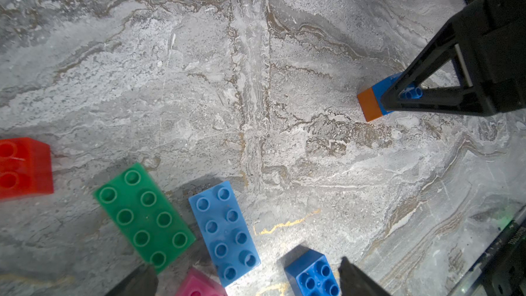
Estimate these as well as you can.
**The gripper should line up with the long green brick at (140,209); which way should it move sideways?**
Left.

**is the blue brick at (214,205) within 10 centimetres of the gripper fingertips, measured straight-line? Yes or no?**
Yes.

